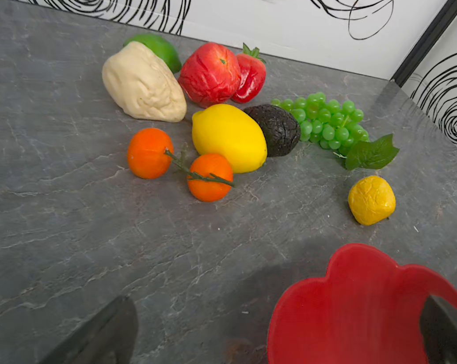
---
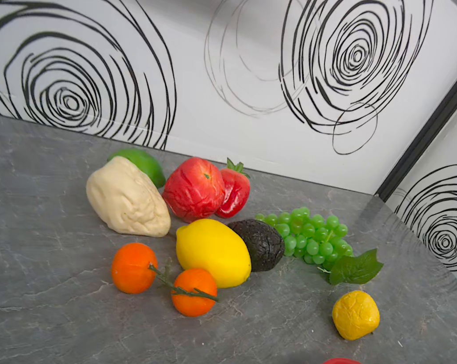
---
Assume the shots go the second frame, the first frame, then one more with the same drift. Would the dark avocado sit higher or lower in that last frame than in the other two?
higher

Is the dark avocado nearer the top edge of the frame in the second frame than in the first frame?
no

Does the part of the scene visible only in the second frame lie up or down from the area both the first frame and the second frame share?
up

